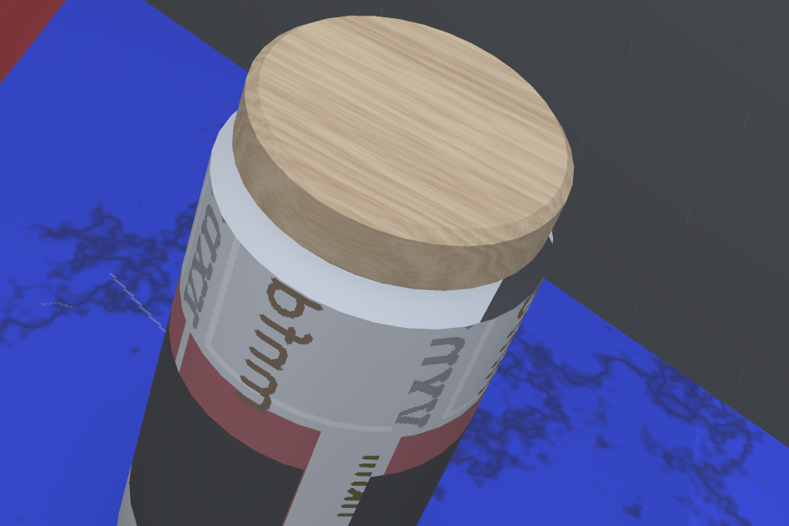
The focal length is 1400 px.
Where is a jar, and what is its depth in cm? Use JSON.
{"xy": [348, 280], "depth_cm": 24.0}
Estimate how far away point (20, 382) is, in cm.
36.6
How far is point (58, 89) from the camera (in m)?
0.451
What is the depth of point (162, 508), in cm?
29.9
